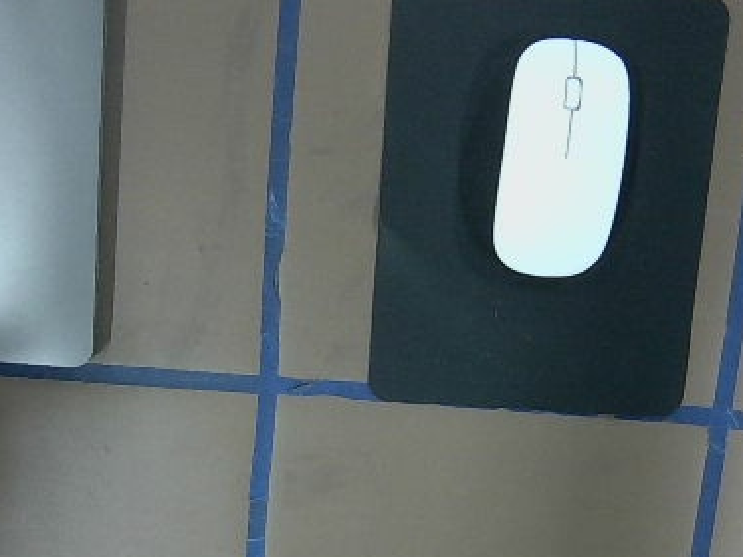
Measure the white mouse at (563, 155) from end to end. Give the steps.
Real size: about 11.2 cm
Endpoints: (547, 277), (579, 41)
Size in the image = sqrt((579 - 547)^2 + (277 - 41)^2) = 238 px
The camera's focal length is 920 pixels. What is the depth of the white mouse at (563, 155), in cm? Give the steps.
Distance from the camera = focal length * real size / size in the image = 920 * 11.2 / 238 = 43.3 cm
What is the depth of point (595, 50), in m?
0.43
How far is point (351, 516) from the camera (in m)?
0.49
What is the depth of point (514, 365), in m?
0.48
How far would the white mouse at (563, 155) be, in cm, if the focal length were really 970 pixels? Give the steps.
Distance from the camera = focal length * real size / size in the image = 970 * 11.2 / 238 = 45.6 cm
